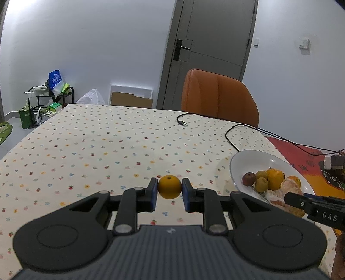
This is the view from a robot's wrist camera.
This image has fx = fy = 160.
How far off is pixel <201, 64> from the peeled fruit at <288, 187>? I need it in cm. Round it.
~162 centimetres.
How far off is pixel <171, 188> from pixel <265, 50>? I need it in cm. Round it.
~166 centimetres.
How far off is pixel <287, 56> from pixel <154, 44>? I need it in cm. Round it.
~125 centimetres.
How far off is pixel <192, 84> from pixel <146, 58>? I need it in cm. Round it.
~114 centimetres.
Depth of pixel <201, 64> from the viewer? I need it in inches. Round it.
~60 inches.
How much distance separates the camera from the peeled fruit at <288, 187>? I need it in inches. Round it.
~8 inches.
